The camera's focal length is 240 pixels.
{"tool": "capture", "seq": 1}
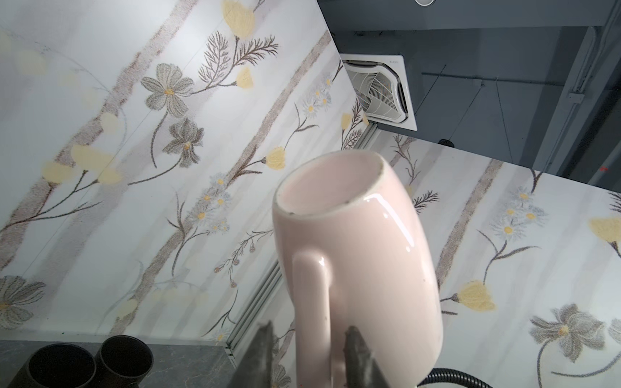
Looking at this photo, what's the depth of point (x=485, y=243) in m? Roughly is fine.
0.66 m.
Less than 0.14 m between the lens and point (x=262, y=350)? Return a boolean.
True
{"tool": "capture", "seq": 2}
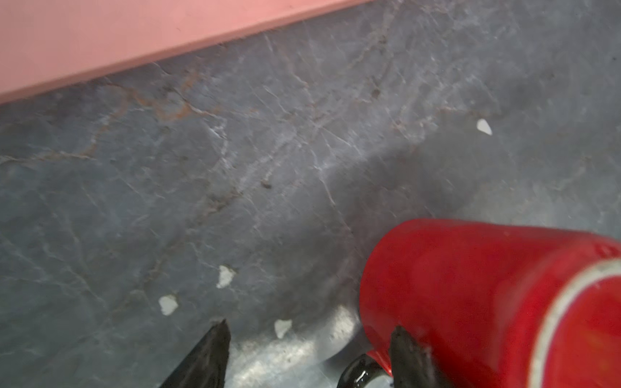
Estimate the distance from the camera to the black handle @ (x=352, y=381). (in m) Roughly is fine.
0.13 m.
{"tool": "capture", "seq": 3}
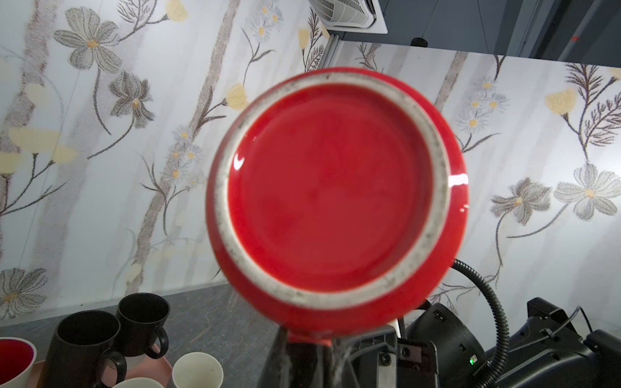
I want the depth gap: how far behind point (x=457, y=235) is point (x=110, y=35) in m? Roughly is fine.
0.40 m.
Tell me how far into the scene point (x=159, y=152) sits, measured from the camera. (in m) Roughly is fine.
0.60 m.
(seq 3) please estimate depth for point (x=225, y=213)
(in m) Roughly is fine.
0.07 m.
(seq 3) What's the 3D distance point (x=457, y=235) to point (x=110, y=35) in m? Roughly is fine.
0.64 m.
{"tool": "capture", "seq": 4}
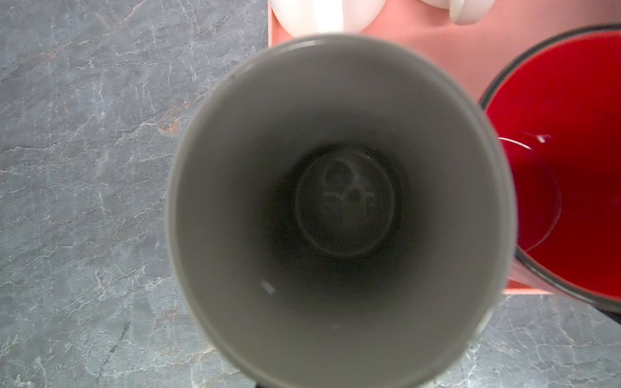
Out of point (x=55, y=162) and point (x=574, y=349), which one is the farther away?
Point (x=55, y=162).
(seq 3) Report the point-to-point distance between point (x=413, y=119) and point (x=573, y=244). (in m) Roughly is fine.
0.75 m.
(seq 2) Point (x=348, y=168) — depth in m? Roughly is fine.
0.15 m.
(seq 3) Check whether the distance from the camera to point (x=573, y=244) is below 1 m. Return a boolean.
True
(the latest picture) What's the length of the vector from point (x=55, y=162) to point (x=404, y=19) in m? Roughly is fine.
0.34 m.
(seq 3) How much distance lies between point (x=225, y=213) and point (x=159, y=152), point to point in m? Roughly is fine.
0.64 m.
